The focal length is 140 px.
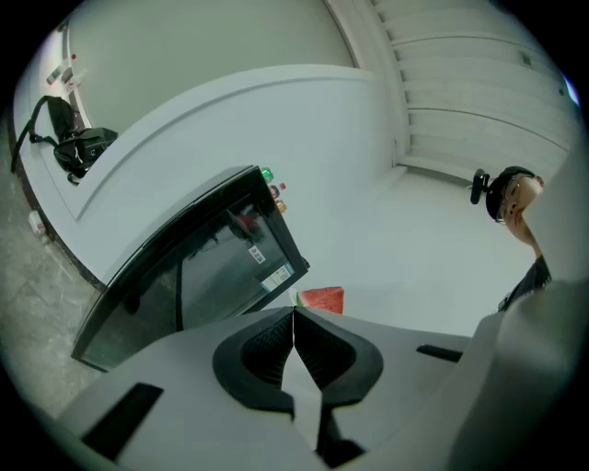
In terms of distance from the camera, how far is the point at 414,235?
0.738 meters

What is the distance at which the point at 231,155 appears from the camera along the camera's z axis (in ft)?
1.838

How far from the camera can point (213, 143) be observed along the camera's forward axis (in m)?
0.498

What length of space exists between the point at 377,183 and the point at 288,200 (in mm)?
1024

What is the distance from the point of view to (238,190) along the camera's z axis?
0.261 meters

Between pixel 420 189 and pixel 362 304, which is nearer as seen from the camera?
pixel 362 304

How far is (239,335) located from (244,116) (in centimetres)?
79.2

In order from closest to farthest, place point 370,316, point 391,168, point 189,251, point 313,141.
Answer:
point 189,251 → point 370,316 → point 313,141 → point 391,168

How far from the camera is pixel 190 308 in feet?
1.000

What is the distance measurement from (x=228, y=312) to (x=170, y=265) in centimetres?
23.7

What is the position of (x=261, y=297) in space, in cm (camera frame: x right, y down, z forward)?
(-10.9, 20.1, 43.4)

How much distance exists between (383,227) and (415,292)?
1.573 ft

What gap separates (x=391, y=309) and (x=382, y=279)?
166 millimetres

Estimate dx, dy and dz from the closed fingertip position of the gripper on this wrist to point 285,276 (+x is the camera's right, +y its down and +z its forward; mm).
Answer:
(-38, 78, 341)

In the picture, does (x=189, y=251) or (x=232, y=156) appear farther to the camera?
(x=232, y=156)

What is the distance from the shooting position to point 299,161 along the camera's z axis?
2.451 feet

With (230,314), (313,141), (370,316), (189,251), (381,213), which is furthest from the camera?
(381,213)

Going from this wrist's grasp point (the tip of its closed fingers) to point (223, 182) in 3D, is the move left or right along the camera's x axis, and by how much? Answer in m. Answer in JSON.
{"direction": "left", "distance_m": 0.148}

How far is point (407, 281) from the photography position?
1.919 feet

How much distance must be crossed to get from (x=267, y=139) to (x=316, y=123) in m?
0.338

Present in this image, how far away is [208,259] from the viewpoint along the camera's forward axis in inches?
11.23

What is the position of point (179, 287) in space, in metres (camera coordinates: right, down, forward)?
(-0.276, 0.121, 0.268)

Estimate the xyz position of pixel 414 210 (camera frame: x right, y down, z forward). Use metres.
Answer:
(0.934, -0.210, 0.876)

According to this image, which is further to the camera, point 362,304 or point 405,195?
point 405,195

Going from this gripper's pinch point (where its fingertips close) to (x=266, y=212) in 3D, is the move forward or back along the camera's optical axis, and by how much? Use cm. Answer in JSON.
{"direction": "forward", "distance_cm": 20.7}

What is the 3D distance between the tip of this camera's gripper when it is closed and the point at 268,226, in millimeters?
249

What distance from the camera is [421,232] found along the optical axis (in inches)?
28.83
